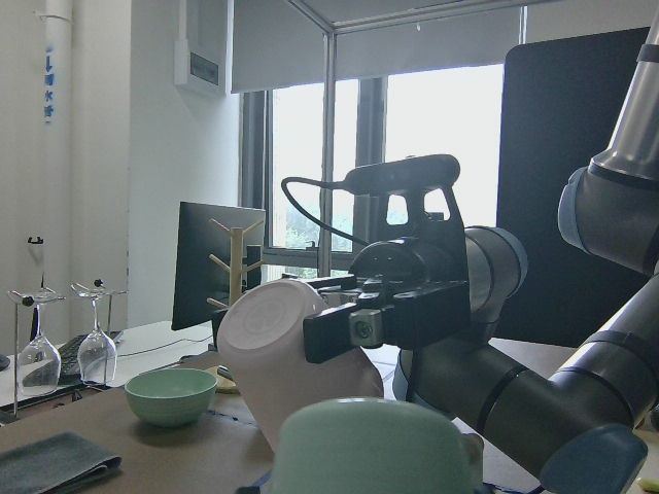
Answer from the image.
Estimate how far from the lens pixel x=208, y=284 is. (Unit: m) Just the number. 1.309
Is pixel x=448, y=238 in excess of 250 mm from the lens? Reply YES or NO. YES.
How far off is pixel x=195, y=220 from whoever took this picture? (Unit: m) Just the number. 1.218
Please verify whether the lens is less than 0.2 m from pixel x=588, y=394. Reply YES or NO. NO.
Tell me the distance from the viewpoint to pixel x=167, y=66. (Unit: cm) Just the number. 267.5
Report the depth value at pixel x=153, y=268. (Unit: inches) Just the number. 105.2
